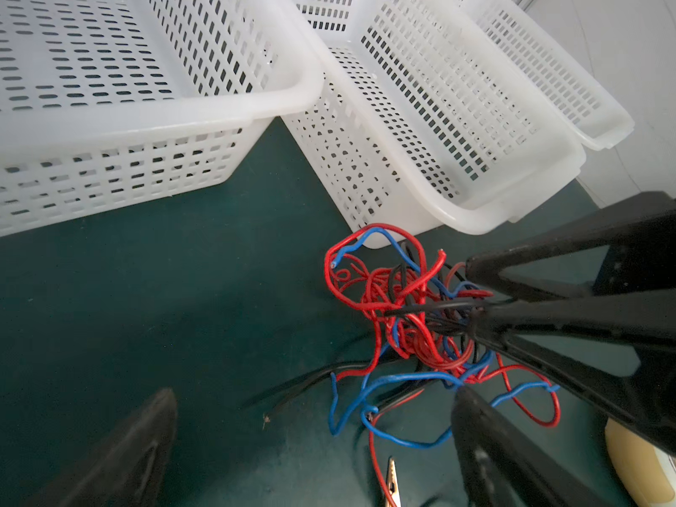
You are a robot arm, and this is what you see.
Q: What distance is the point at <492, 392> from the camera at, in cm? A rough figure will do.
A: The depth is 25 cm.
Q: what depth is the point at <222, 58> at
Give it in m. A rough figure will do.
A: About 0.20 m from the camera.
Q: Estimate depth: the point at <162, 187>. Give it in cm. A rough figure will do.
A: I'd estimate 17 cm.
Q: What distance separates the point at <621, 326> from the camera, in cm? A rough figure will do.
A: Maybe 10 cm.
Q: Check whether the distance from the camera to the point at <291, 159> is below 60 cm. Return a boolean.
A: True
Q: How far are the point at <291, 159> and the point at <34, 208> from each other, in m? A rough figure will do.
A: Straight line: 0.19 m.
